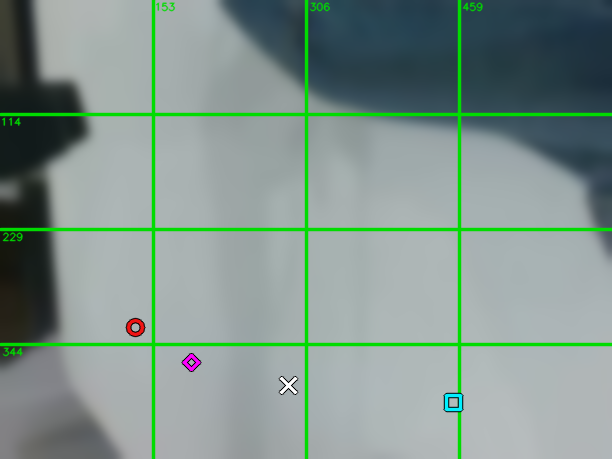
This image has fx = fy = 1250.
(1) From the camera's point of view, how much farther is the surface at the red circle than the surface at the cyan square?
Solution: My estimate is 335 millimetres.
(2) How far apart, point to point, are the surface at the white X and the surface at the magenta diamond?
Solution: 127 millimetres or so.
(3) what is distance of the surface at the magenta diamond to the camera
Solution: The camera is 660 millimetres from the surface at the magenta diamond.
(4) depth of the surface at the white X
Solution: Around 544 millimetres.
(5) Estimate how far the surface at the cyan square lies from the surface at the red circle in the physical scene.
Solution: Close to 367 millimetres.
